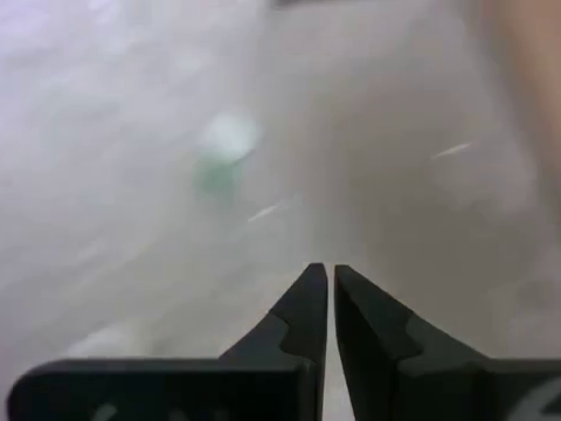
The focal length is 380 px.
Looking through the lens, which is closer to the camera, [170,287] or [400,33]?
[170,287]

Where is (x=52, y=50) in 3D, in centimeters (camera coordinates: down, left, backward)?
(-10.3, 14.7, -24.9)

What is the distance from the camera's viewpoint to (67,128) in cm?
24.2

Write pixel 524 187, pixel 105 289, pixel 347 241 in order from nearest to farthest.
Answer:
1. pixel 105 289
2. pixel 347 241
3. pixel 524 187

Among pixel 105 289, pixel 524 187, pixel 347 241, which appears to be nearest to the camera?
pixel 105 289

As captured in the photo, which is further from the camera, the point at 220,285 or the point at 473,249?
the point at 473,249

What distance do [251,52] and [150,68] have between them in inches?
2.90

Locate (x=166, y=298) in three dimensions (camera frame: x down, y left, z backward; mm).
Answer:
(55, 70, -237)

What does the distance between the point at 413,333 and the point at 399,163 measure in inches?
9.84

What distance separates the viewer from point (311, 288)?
0.087 m

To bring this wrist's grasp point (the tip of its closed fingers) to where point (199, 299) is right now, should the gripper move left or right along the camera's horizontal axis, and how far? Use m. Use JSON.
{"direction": "left", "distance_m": 0.066}

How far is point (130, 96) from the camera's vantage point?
25.6 centimetres

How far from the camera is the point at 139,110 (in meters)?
0.255

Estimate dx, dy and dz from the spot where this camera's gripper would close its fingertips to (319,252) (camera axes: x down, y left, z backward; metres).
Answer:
(0.009, -0.013, -0.158)

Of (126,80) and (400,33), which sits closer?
(126,80)

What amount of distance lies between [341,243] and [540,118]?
0.809 feet

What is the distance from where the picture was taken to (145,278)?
0.236 m

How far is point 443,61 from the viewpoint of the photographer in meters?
0.333

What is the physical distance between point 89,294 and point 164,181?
81 millimetres

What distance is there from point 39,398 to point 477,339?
0.317 metres

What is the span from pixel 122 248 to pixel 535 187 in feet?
1.136

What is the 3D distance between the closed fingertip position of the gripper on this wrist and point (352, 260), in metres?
0.168

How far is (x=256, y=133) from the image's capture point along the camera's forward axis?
271mm

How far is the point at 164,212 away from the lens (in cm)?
24.7

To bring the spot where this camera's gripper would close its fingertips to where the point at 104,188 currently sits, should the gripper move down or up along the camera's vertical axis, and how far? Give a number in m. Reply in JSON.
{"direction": "up", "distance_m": 0.034}

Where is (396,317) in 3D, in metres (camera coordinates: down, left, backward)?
(0.020, -0.022, -0.071)

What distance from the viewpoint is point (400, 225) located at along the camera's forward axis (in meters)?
0.288
